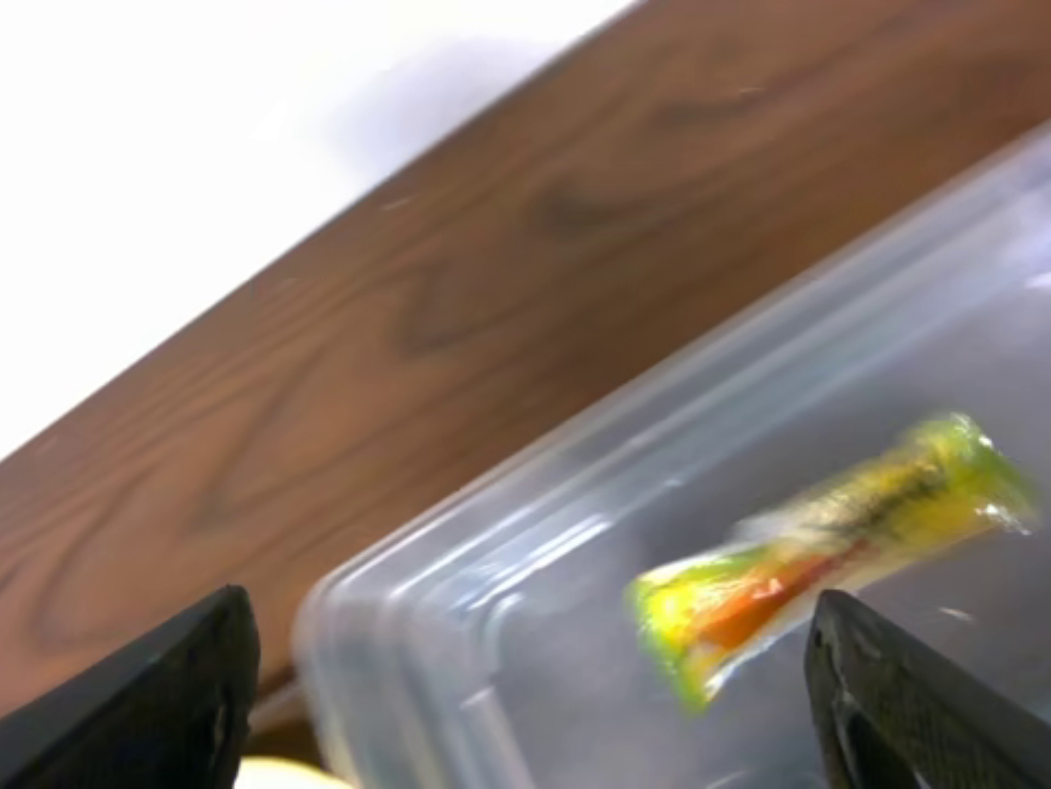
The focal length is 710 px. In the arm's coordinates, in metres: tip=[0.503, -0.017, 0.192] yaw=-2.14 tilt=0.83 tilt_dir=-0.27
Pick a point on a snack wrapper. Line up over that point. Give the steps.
Snack wrapper: at (940, 489)
Where the gripper would land: (674, 654)
Gap right in the picture: about 0.097 m
Gap up in the picture: about 0.055 m
Picture right, in the arm's axes = (cos(yaw), sin(yaw)) = (cos(-2.14), sin(-2.14)) = (-0.539, -0.842)
Picture up, in the arm's axes = (-sin(yaw), cos(yaw)) = (0.842, -0.539)
Move = gap right * picture right + gap up * picture up = 0.097 * (-0.539, -0.842) + 0.055 * (0.842, -0.539) = (-0.006, -0.111) m
Target = tip + move = (0.503, -0.017) + (-0.006, -0.111) = (0.497, -0.128) m
Length of the move = sqrt((-0.006)^2 + (-0.111)^2) = 0.111 m
Already lined up (within 0.02 m)? 0.111 >= 0.02, so no
